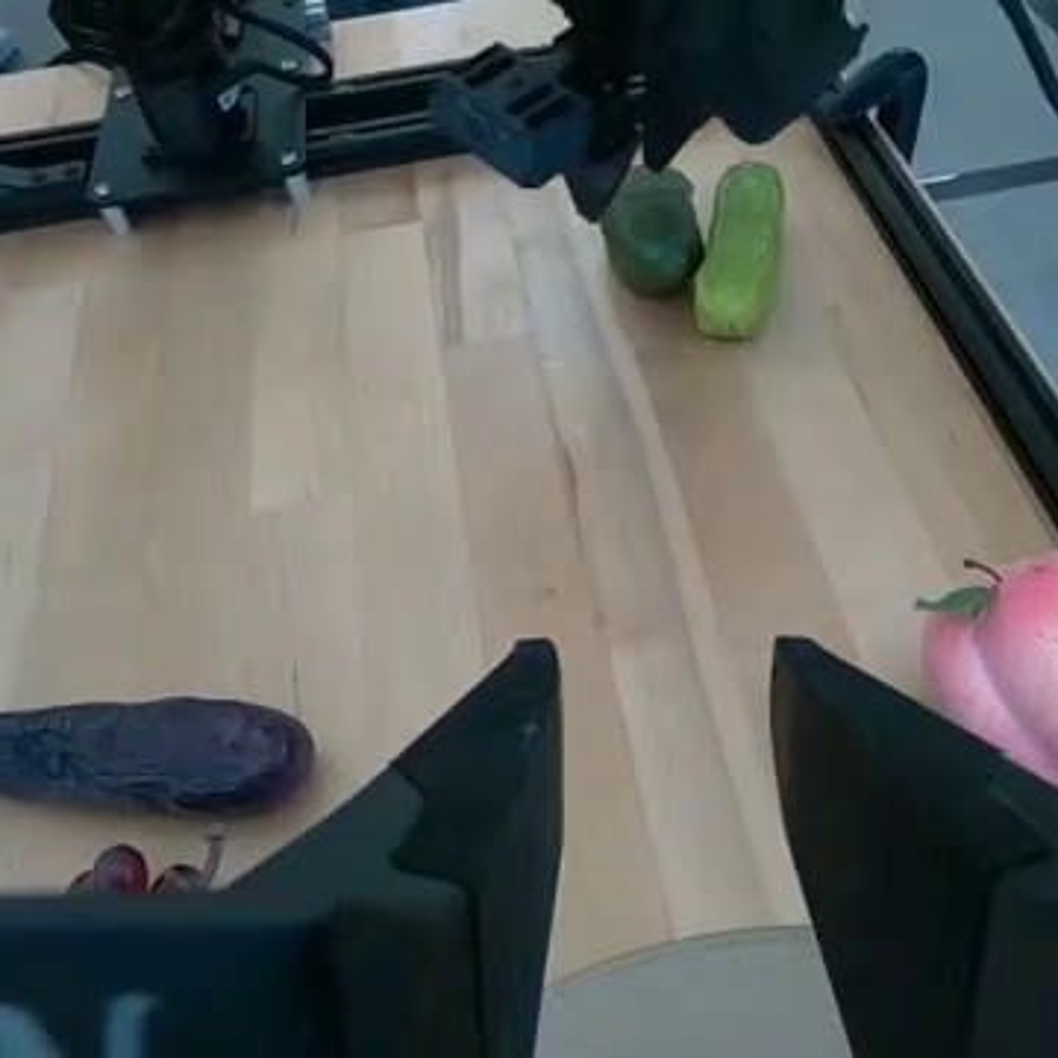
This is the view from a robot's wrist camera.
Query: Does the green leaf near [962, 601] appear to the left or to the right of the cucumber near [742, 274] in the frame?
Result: right
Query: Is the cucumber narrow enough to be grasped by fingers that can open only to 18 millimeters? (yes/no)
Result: no
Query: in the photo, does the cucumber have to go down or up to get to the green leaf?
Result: down
